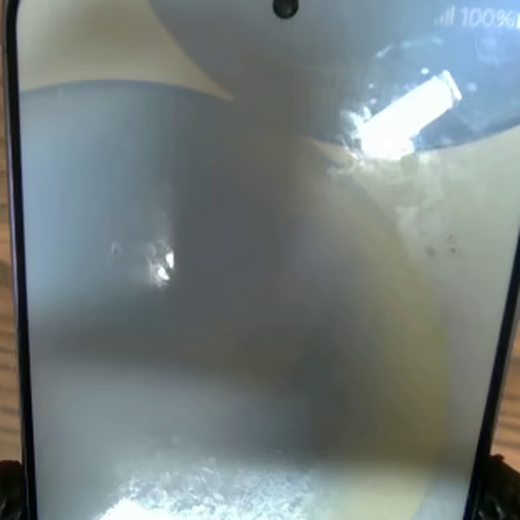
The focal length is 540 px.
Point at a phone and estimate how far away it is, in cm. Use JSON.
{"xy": [279, 152], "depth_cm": 7.4}
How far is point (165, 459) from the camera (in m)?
0.087
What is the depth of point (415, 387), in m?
0.082
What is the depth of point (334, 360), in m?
0.082
